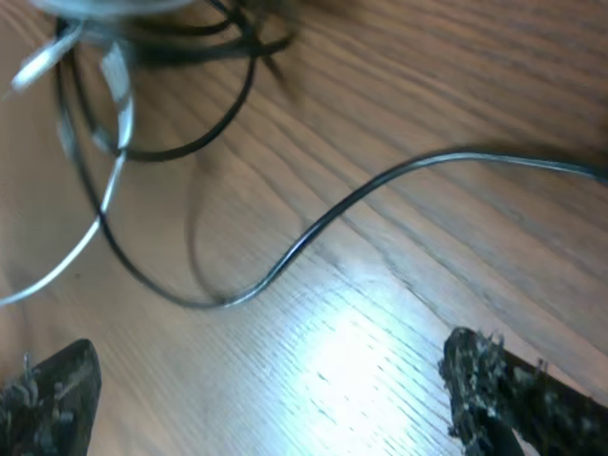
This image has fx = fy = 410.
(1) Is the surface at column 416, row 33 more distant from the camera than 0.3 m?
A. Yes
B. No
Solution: B.
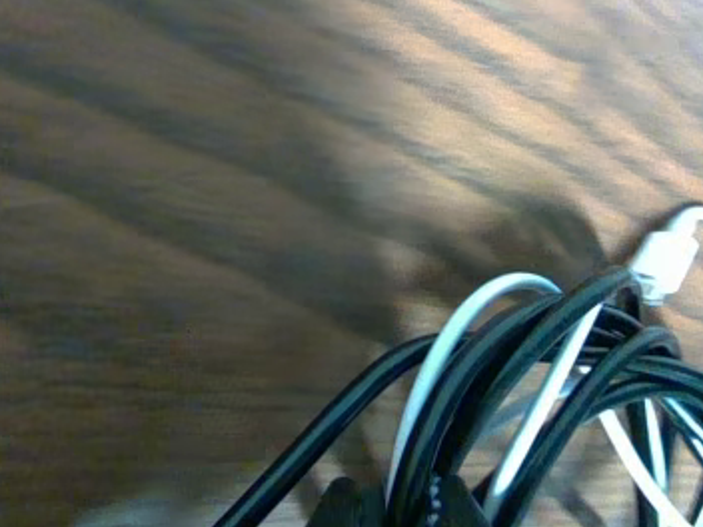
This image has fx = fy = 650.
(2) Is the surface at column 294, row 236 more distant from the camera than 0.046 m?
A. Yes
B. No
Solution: A.
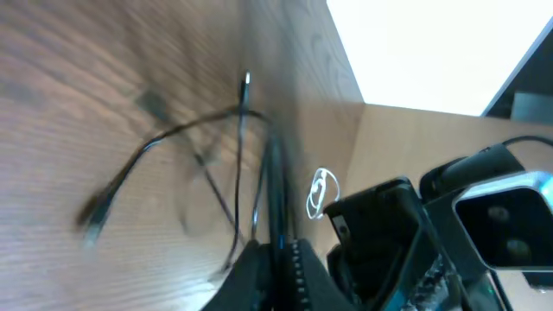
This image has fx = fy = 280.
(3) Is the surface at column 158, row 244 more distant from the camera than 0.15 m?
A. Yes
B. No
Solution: A.
